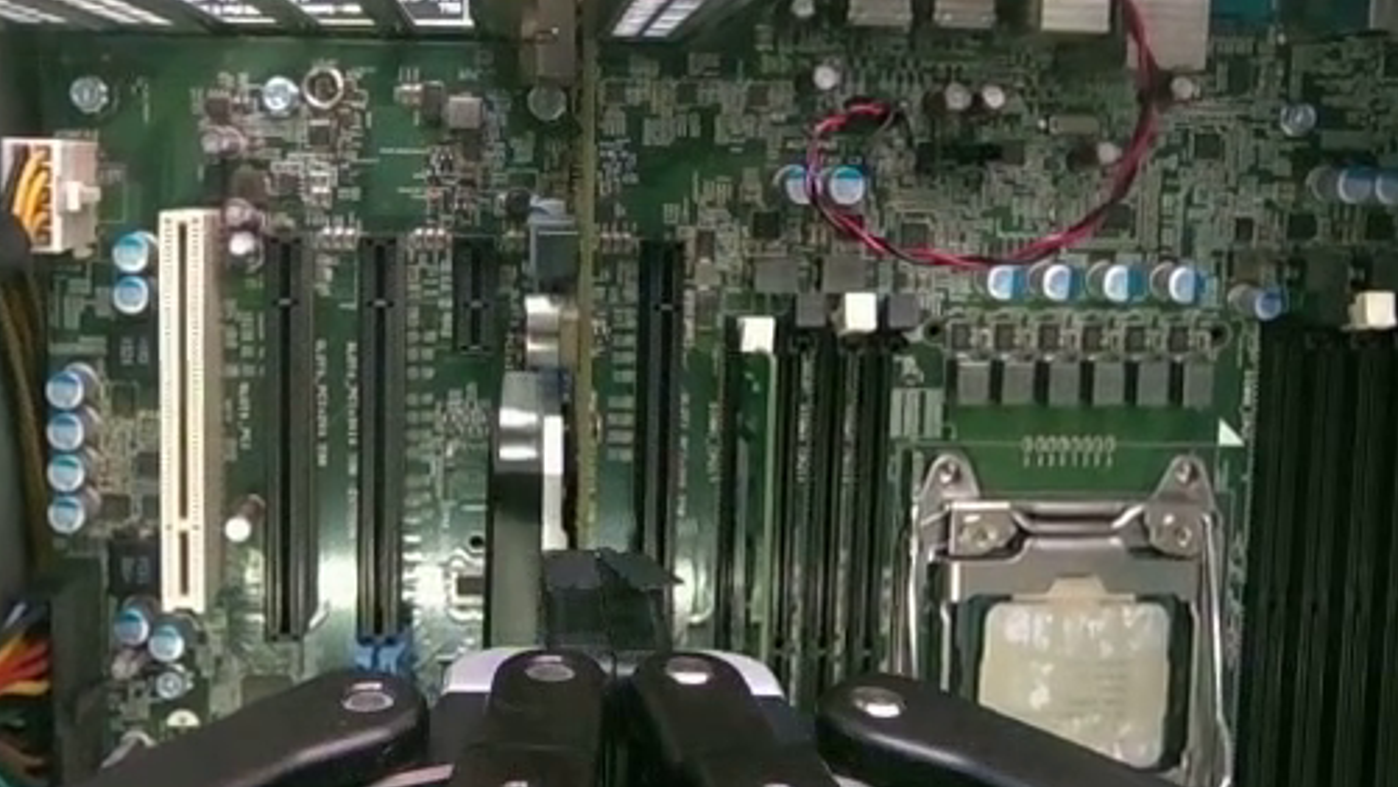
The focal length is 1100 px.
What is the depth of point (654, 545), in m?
0.247
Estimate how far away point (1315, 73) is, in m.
0.247
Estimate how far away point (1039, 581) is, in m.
0.246
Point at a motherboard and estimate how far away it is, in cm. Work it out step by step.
Position in the image: (386, 260)
Edges: (50, 397), (1286, 377)
Size in pixels = sqrt((1286 - 50)**2 + (397 - 377)**2) = 1236 px
Physical size ~ 27.5 cm
Depth = focal length * physical size / size in pixels = 1100 * 27.5 / 1236 = 24.5 cm
